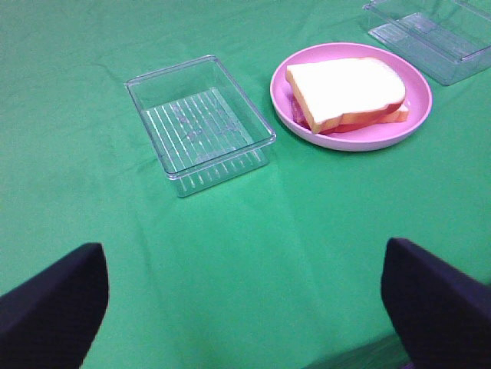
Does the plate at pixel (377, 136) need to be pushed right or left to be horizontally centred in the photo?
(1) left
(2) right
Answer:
1
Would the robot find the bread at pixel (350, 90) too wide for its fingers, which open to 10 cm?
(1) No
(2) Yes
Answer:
2
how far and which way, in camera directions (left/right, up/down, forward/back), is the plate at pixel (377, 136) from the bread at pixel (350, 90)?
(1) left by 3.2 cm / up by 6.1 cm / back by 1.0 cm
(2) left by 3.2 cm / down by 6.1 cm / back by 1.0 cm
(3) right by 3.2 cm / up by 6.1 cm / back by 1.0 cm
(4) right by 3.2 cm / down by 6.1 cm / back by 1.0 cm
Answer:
4
